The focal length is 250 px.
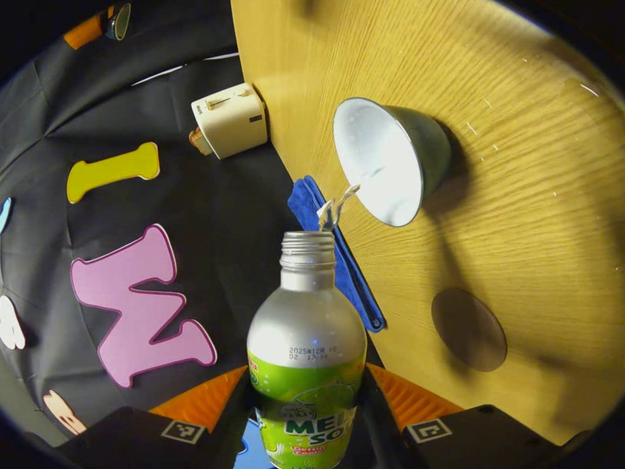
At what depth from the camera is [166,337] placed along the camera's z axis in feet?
1.32

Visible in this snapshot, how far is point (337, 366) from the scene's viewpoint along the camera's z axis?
0.291 feet

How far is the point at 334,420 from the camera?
85 mm

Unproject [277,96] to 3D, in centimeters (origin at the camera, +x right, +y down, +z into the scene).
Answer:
(-6.1, -29.2, 38.9)

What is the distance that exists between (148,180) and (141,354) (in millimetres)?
474

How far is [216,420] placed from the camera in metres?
0.06

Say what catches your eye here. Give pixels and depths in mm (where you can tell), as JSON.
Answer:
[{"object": "water bottle", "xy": [307, 359]}, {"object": "teacup", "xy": [393, 161]}, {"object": "round coaster", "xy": [468, 328], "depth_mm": 165}]

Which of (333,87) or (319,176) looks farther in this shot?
(319,176)

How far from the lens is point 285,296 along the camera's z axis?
105 millimetres

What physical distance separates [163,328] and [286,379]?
464 millimetres

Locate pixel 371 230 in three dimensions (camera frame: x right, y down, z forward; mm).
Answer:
(71, -7, 294)

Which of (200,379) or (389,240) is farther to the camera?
(200,379)

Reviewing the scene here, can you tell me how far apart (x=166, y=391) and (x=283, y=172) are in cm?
67.7

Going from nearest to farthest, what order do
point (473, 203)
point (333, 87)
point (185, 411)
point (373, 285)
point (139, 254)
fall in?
1. point (185, 411)
2. point (473, 203)
3. point (333, 87)
4. point (373, 285)
5. point (139, 254)

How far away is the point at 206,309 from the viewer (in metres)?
0.45

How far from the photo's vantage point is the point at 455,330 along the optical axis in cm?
18.6

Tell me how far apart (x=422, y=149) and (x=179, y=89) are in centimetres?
68.7

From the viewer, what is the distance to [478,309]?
14.7 cm
